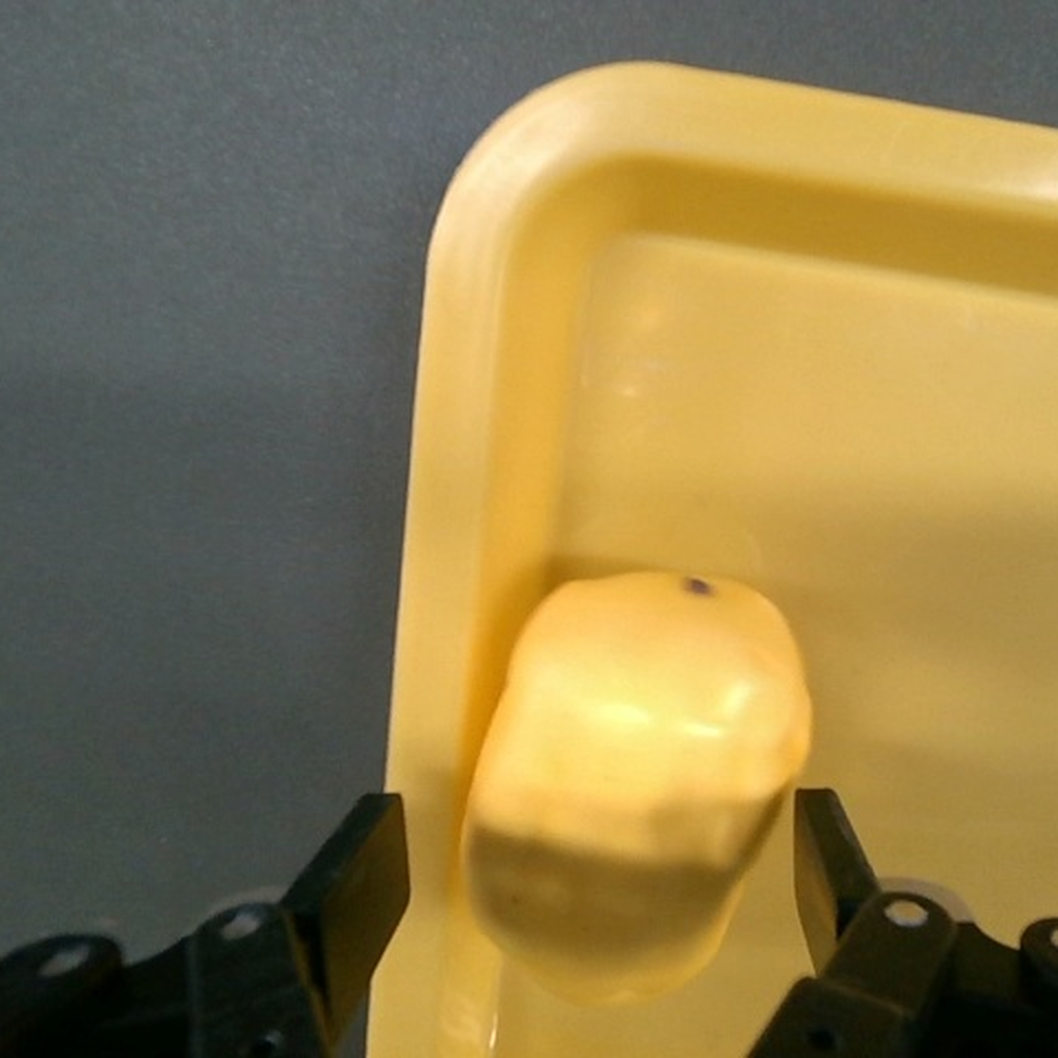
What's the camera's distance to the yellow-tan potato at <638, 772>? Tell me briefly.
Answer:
In camera coordinates, the yellow-tan potato at <638, 772> has a depth of 15.4 centimeters.
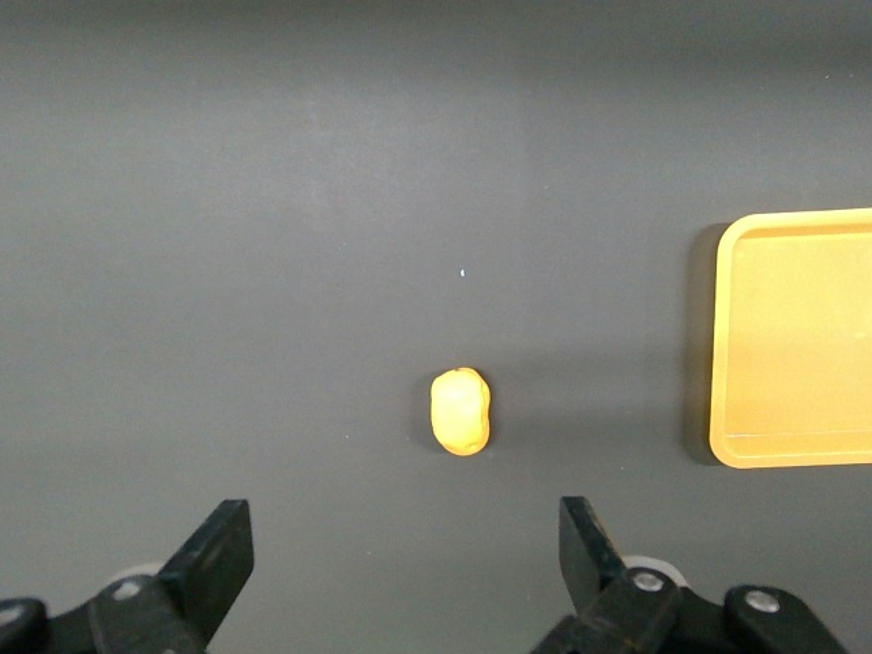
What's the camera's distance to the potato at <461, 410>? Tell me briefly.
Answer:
In camera coordinates, the potato at <461, 410> has a depth of 54.3 centimeters.
